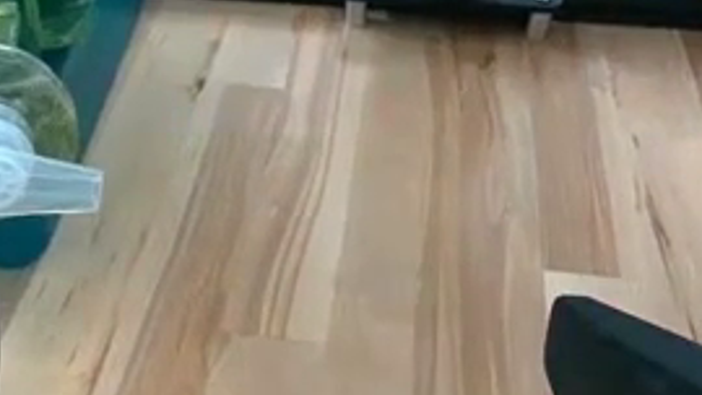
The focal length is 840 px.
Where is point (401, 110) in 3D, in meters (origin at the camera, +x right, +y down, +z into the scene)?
(0.026, -0.048, 0.471)

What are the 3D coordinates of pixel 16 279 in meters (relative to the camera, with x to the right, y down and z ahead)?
(-0.153, 0.038, 0.367)

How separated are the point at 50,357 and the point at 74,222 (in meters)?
0.080

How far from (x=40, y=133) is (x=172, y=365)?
0.387ft

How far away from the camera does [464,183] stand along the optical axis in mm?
432

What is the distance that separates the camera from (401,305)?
374 millimetres

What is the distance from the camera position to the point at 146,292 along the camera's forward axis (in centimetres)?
36.8

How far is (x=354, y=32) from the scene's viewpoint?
52.5 cm

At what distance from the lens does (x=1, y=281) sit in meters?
0.365

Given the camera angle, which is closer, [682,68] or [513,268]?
[513,268]

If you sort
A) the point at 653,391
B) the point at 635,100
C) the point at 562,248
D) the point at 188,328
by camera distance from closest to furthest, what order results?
the point at 653,391 < the point at 188,328 < the point at 562,248 < the point at 635,100

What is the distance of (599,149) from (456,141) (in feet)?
0.235

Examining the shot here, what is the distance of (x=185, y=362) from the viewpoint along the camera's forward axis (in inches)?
13.51

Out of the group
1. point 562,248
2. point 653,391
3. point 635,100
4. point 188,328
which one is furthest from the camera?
point 635,100

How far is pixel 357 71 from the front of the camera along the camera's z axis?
1.626 feet

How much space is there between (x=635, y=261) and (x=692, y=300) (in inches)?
1.11

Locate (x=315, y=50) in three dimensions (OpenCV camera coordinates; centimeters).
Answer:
(-2.3, -8.8, 50.9)

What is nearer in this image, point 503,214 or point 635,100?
point 503,214

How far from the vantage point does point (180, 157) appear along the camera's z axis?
0.435m

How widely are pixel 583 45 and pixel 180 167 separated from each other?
10.03 inches

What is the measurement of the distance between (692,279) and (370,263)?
0.140 m

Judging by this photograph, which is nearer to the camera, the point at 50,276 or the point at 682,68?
the point at 50,276

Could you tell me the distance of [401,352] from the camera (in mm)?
355
